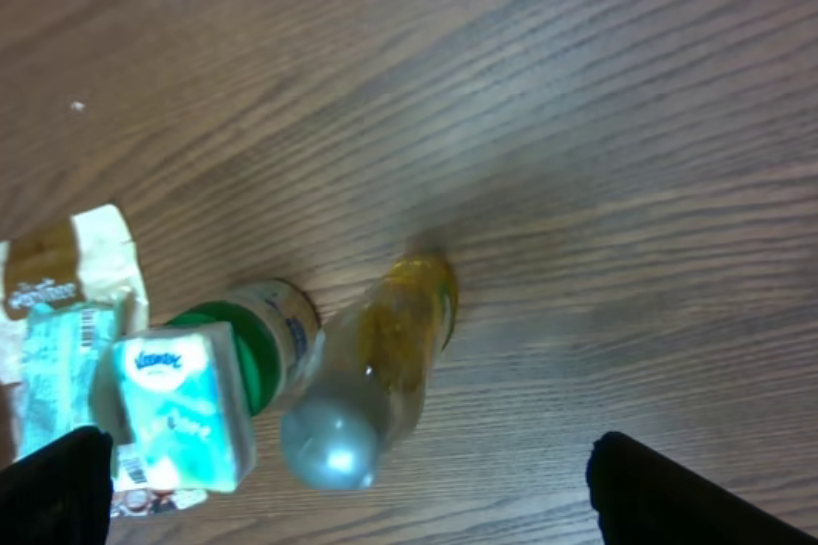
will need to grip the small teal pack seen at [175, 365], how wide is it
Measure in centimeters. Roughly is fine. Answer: 6 cm.
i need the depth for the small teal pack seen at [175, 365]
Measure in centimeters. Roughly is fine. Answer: 22 cm.
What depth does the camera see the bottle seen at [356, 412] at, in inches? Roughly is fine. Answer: 6 in.
